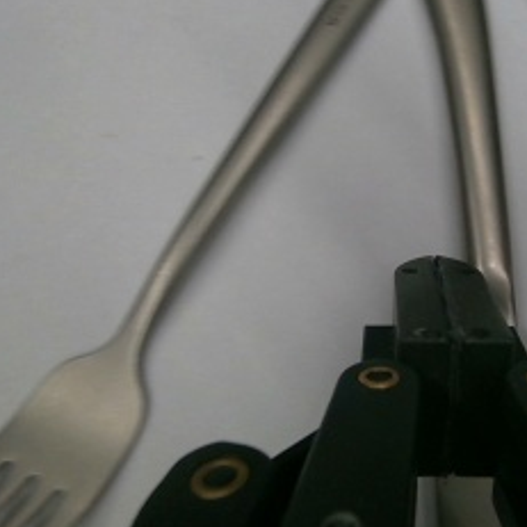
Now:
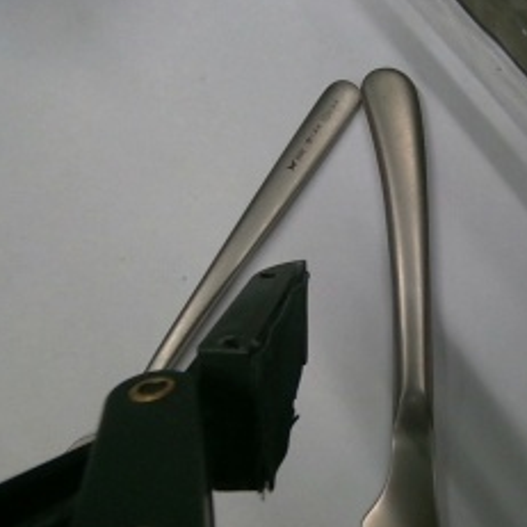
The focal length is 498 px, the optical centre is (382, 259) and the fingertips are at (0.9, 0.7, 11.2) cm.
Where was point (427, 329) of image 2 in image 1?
[501, 201]
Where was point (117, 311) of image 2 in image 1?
[105, 200]
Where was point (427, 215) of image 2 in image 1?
[495, 81]
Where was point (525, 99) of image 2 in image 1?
out of view
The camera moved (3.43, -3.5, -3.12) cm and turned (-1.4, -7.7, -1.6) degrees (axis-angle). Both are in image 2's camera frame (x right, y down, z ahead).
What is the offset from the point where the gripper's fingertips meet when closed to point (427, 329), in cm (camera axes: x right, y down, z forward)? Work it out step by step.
Match in image 1: (501, 201)
Lens distortion: small
Without the rotation = (501, 201) rotated by (1.4, 7.7, 1.6) degrees = (577, 190)
Shift in x = 577 - 427 = 150 px
Pixels from centre = 577 - 382 = 195 px
Depth = (focal length · move right - pixels from centre · move ahead) / shift = (498 · 3.43 - 195 · (-3.12)) / 150 = (1708.14 - (-608.4)) / 150 = 2316.54 / 150 = 15.4 cm
Right of the camera = (x - centre x) · depth / focal length = (427 - 382) · 15.4 / 498 = 1.4 cm
Down from the camera = (y - centre y) · depth / focal length = (329 - 259) · 15.4 / 498 = 2.2 cm
From the fingertips = (right, down, depth) - fingertips = (1.4, 2.2, 15.4) - (0.9, 0.7, 11.2) = (0.5, 1.5, 4.2) cm
Between the fingers? no
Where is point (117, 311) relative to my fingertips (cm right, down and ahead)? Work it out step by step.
Match in image 1: (105, 200)
Lens distortion: small
Without the rotation = (105, 200) rotated by (1.4, 7.7, 1.6) degrees = (188, 185)
Shift in y = 185 - 311 = -126 px
Pixels from centre = 185 - 259 = -74 px
Depth = (focal length · move down - pixels from centre · move ahead) / shift = (498 · (-3.5) - (-74) · (-3.12)) / (-126) = (-1743 - 230.88) / (-126) = -1973.88 / (-126) = 15.7 cm
Right of the camera = (x - centre x) · depth / focal length = (117 - 382) · 15.7 / 498 = -8.4 cm
Down from the camera = (y - centre y) · depth / focal length = (311 - 259) · 15.7 / 498 = 1.6 cm
From the fingertips = (right, down, depth) - fingertips = (-8.4, 1.6, 15.7) - (0.9, 0.7, 11.2) = (-9.3, 0.9, 4.5) cm
Between the fingers? no
